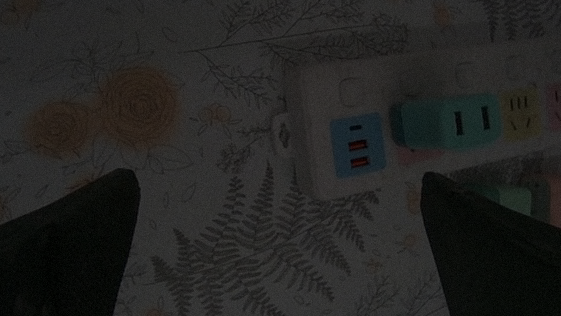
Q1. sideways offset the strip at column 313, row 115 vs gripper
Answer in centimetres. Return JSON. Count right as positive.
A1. {"right_cm": 2.0}

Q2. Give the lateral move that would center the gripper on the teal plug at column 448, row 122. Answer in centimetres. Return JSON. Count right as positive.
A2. {"right_cm": 8.7}

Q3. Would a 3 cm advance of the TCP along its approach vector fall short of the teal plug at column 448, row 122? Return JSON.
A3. {"estimate": true}

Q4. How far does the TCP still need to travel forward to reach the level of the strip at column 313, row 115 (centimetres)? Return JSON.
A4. {"estimate_cm": 8.8}

